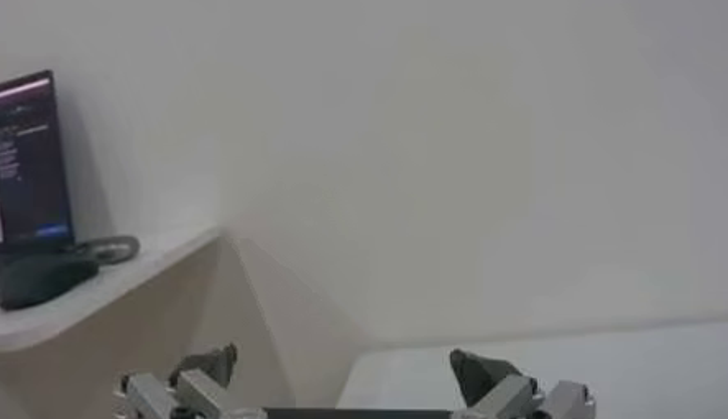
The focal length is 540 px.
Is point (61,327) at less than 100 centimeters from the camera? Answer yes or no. Yes
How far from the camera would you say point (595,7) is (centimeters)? ~60.8 centimeters
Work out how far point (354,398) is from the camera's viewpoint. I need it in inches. ~24.6 inches
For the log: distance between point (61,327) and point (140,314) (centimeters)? ~38.6 centimeters
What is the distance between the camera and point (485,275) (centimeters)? ~68.5 centimeters
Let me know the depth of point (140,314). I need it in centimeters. ~81.1 centimeters
